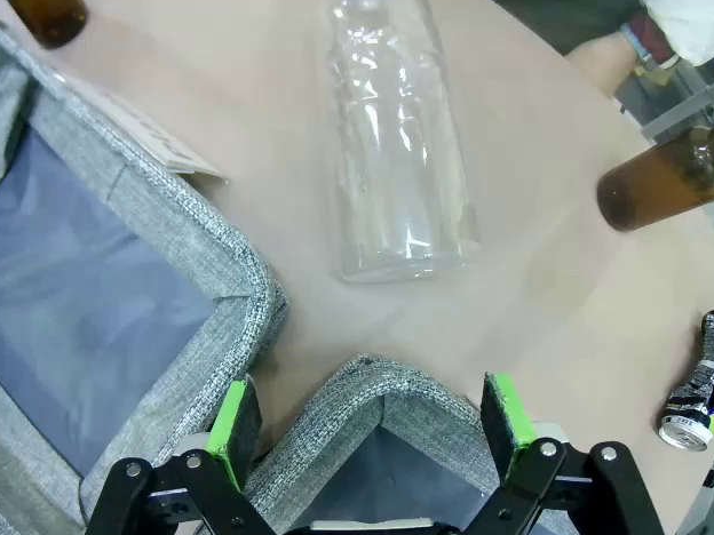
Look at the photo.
How far back from the lens is the dark can at (693,396)?
[A] 45.6 centimeters [B] 25.5 centimeters
[B]
Distance of the surface at (1,309) from the lens?
[A] 12.3 centimeters [B] 38.3 centimeters [C] 21.7 centimeters [D] 7.0 centimeters
[C]
If you measured straight from the surface at (631,174) to the dark can at (693,396) with a ruler, what would you get?
[A] 40.8 centimeters [B] 19.5 centimeters
[B]
How far away from the viewer does the surface at (58,359) sit?
[A] 35.4 centimeters [B] 22.3 centimeters [C] 56.1 centimeters
[B]
Do you think the surface at (55,278) or the surface at (631,174) is closer to the camera?
[A] the surface at (631,174) [B] the surface at (55,278)
[B]
depth of the surface at (405,498)
[A] 13.0 centimeters [B] 43.9 centimeters [C] 80.7 centimeters [D] 23.8 centimeters
[D]
